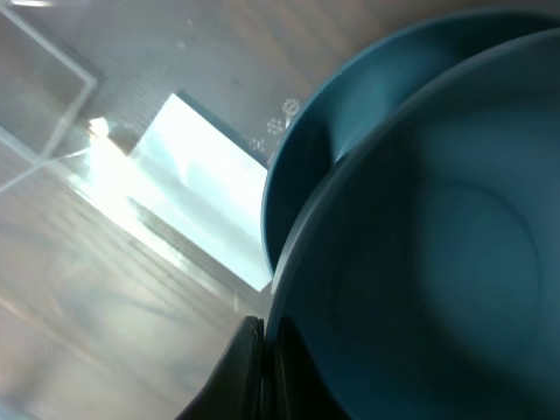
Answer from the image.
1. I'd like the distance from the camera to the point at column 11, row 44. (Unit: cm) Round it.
21 cm
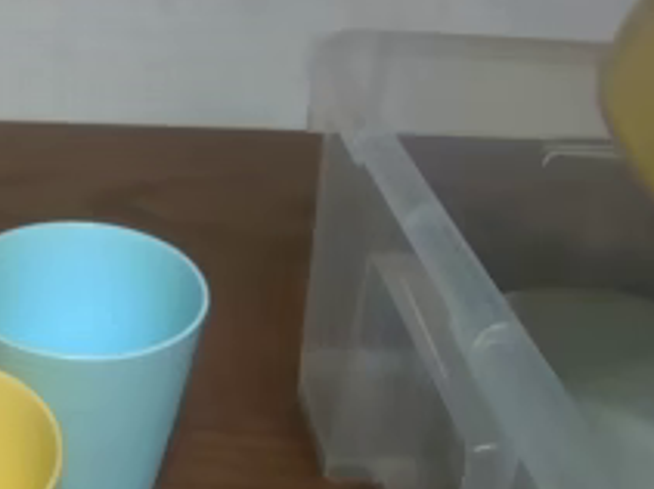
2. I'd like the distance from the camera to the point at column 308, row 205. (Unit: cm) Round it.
56 cm
